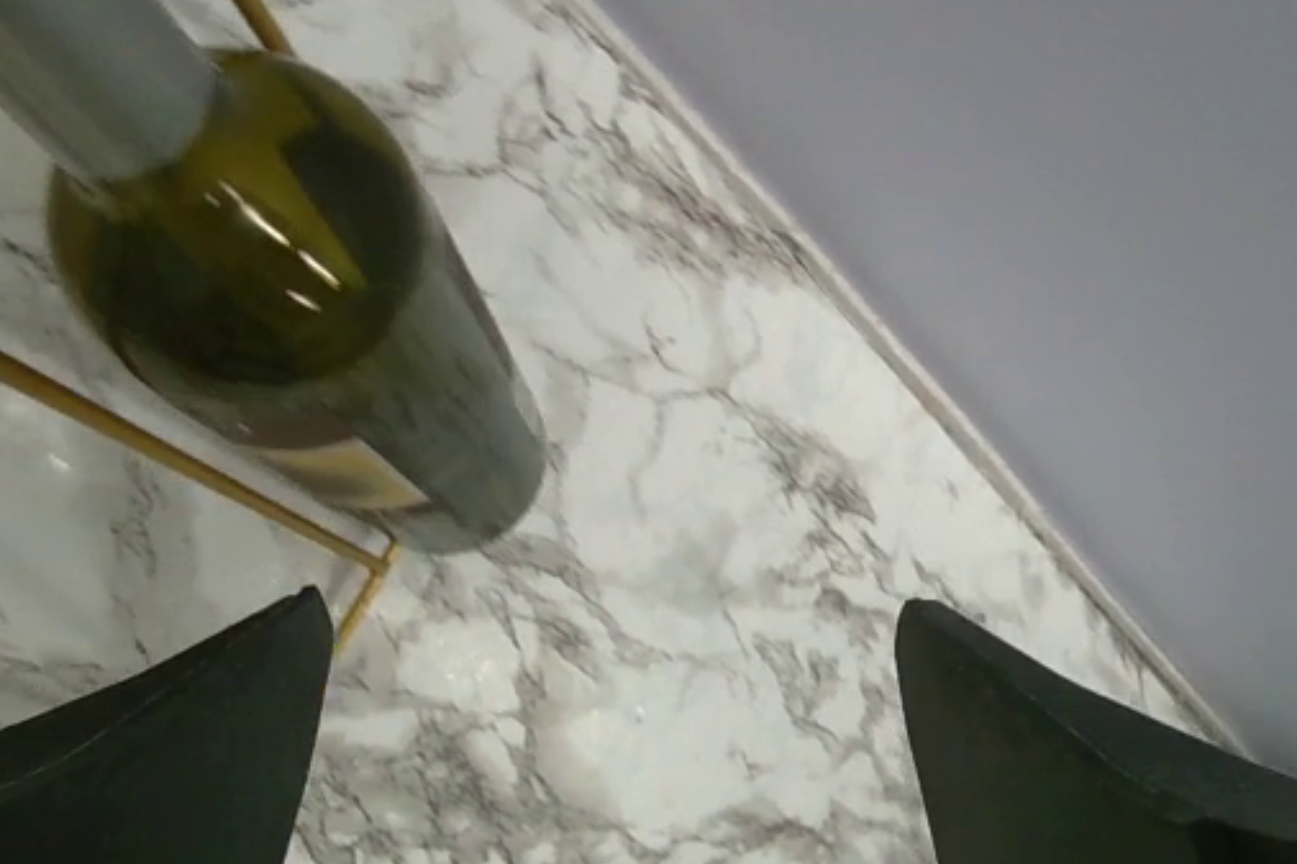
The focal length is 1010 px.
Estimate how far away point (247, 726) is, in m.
0.119
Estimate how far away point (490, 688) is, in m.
0.422
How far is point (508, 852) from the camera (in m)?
0.434
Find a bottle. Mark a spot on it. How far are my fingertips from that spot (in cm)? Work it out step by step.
Where the fingertips would meet: at (611, 619), depth ≈ 14.9 cm
Bottle: at (252, 247), depth ≈ 17.9 cm
Forward = object depth - fingertip depth = 17.9 - 14.9 = 3.0 cm
Right of the fingertips ≈ -6.6 cm
Down from the fingertips ≈ -6.3 cm
Distance = sqrt(forward^2 + right^2 + down^2) = sqrt(3.0^2 + (-6.6)^2 + (-6.3)^2) = 9.6 cm
